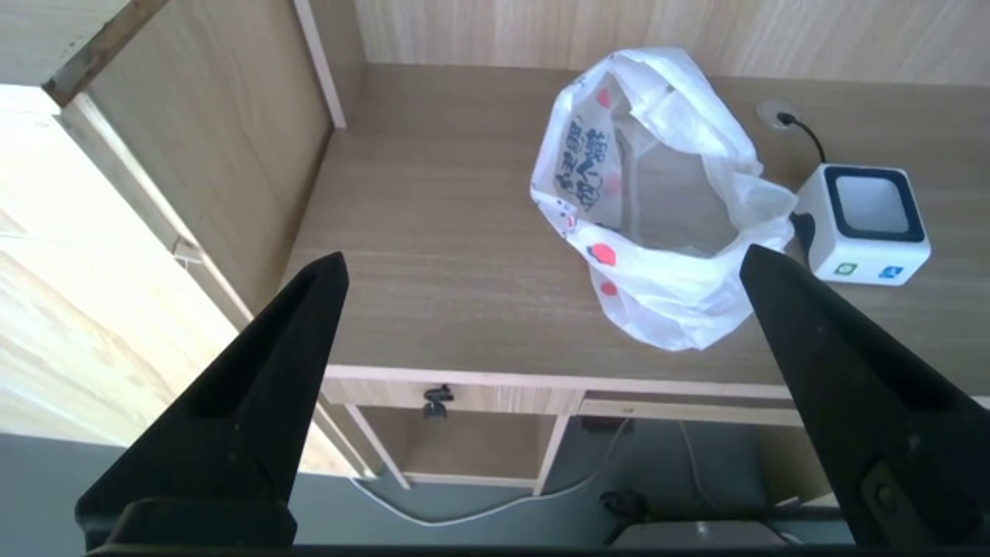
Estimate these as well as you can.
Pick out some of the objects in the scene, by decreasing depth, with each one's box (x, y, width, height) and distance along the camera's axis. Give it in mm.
1. white plastic bag: [531, 48, 266, 302]; 618 mm
2. white cube device: [794, 164, 137, 122]; 509 mm

